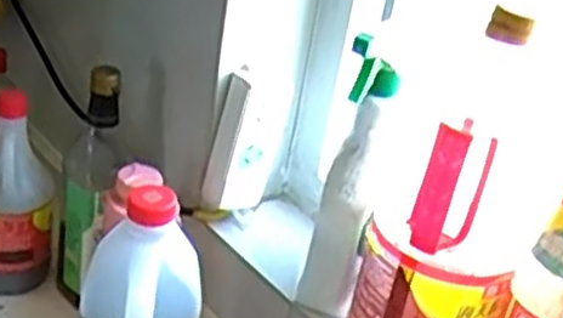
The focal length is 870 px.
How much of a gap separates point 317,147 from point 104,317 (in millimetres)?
340

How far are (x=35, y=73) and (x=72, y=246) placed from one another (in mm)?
390

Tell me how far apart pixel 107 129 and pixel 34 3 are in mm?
393

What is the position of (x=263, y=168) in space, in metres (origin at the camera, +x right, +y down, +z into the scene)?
(-0.017, 0.009, 0.831)

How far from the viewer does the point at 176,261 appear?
0.625m

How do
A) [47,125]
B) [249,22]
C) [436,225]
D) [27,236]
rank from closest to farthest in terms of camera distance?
[436,225]
[249,22]
[27,236]
[47,125]

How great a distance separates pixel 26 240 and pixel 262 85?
0.987ft

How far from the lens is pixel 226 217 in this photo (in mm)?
840

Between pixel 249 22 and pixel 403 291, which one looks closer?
pixel 403 291

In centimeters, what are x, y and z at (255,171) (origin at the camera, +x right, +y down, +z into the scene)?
(-2.5, 1.2, 82.2)

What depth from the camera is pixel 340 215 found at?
69.4 cm

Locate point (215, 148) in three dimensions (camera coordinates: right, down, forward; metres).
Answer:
(-0.062, -0.010, 0.806)

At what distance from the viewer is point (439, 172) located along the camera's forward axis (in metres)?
0.593

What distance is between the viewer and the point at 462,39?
85.3cm

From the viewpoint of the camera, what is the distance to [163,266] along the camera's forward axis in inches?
23.95

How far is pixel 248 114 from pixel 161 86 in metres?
0.132

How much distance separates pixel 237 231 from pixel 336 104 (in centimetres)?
15.6

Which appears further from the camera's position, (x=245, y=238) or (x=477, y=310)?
(x=245, y=238)

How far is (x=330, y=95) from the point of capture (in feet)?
2.772

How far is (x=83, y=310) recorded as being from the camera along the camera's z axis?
2.042 feet

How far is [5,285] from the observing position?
3.004ft

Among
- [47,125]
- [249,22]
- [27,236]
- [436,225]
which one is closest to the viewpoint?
[436,225]
